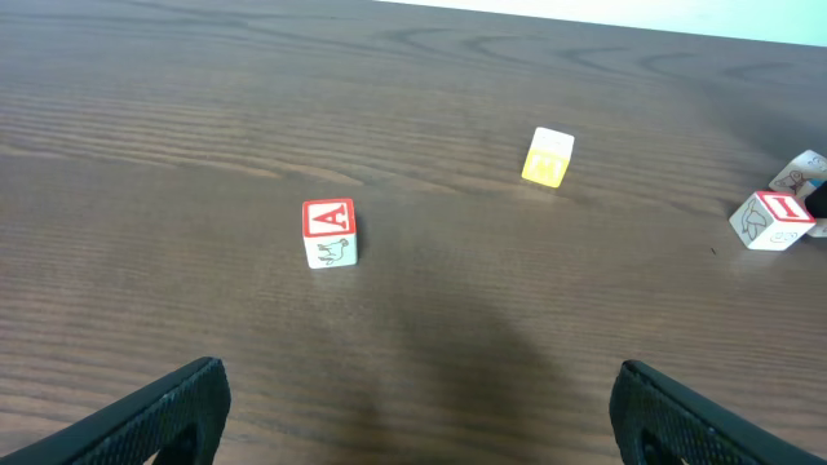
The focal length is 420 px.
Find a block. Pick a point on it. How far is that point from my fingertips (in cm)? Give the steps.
Where the fingertips would meet: at (412, 381), depth ≈ 9.5 cm
Block: at (328, 215), depth ≈ 25.0 cm
Ahead = object depth - fingertip depth = 25.0 - 9.5 = 15.5 cm
Right of the fingertips ≈ -5.1 cm
Down from the fingertips ≈ -4.5 cm
Straight-line distance = √(ahead² + right² + down²) = √(15.5² + (-5.1)² + (-4.5)²) = 16.9 cm
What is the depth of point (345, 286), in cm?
25.4
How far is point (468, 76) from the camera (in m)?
0.43
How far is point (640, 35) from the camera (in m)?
0.53
